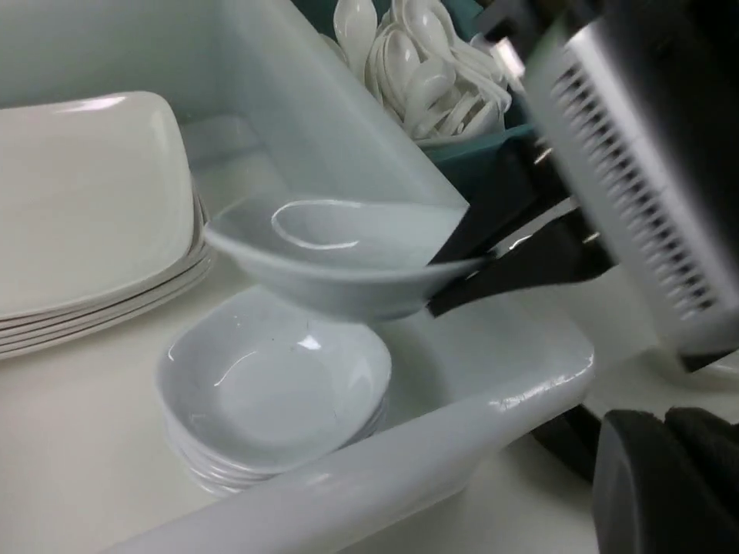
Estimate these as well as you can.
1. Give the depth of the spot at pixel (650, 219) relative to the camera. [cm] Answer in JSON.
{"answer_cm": 15.7}
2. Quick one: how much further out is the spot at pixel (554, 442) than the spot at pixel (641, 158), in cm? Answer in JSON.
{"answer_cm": 27.6}
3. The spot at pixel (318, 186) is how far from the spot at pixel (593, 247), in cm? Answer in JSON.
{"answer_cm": 36.1}
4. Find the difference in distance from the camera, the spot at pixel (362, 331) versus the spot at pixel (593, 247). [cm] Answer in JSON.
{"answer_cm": 19.2}
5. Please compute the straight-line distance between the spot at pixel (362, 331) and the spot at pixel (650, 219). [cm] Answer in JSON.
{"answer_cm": 27.4}
